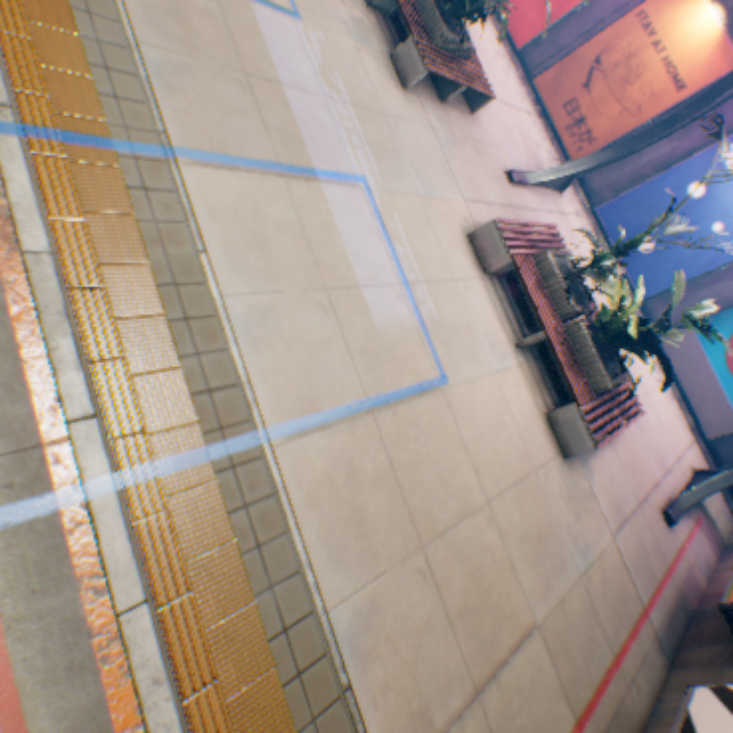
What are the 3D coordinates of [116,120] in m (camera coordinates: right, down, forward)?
(-2.43, -2.42, 6.02)

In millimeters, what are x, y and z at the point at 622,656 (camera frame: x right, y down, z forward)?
(3531, 3899, 9241)

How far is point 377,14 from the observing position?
443 inches

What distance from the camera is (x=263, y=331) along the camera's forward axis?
6.46 meters

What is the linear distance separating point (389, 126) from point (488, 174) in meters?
3.11

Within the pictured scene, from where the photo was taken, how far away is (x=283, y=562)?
5.76m

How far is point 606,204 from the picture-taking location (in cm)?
1557

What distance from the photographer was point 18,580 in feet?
14.1

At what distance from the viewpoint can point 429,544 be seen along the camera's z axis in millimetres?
7152

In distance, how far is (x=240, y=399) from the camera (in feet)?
19.7

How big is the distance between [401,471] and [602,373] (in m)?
4.66

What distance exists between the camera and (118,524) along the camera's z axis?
484 centimetres

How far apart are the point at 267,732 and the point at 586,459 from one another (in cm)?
715

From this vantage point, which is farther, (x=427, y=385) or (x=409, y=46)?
(x=409, y=46)

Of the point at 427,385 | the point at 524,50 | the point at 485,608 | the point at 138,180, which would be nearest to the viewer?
the point at 138,180

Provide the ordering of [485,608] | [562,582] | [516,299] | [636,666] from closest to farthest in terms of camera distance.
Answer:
[485,608]
[562,582]
[636,666]
[516,299]

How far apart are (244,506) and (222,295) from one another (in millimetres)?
1991

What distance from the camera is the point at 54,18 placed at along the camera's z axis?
5.88 meters

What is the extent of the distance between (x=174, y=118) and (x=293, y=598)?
4862 millimetres

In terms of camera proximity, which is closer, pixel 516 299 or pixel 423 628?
pixel 423 628

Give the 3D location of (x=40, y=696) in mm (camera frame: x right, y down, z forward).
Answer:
(-1953, 1942, 4202)

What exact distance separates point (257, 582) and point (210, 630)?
55cm

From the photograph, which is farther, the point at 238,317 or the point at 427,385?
the point at 427,385
